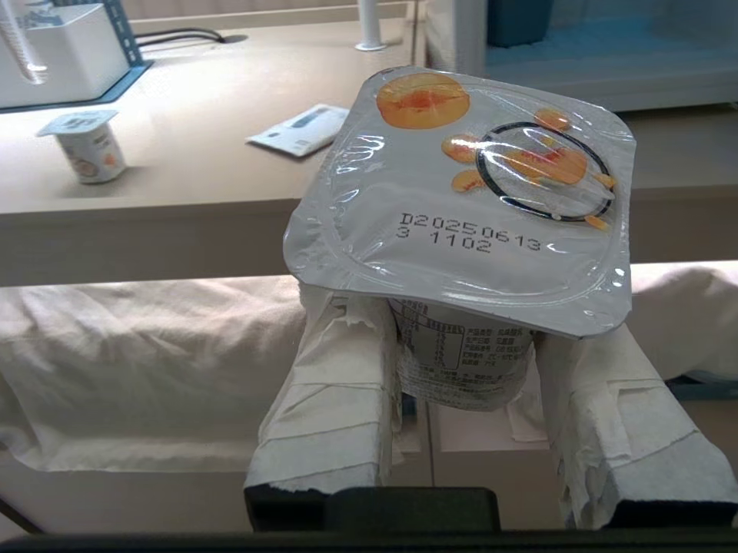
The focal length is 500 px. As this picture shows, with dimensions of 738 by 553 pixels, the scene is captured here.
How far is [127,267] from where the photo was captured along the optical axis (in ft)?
1.899

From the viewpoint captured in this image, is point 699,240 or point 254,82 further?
point 254,82

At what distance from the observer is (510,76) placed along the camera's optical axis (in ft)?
1.772

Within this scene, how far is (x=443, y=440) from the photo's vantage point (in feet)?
2.680

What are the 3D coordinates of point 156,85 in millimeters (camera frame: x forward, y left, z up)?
(815, 328, 297)

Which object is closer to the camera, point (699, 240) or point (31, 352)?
point (699, 240)

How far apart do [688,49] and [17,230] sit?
2.544ft

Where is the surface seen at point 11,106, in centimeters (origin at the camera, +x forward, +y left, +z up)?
(78.3, 51.7, 24.8)

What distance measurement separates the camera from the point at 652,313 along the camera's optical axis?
703 mm

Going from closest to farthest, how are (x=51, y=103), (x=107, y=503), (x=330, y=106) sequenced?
1. (x=330, y=106)
2. (x=51, y=103)
3. (x=107, y=503)

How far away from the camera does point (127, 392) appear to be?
2.921 feet

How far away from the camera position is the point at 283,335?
80.0 centimetres

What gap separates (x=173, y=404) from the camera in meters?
0.878

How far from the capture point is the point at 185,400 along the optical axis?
0.870 metres

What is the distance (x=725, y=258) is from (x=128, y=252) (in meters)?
0.643

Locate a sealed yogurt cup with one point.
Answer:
(463, 207)

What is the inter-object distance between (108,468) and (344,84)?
0.738m

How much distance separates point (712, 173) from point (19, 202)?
27.58 inches
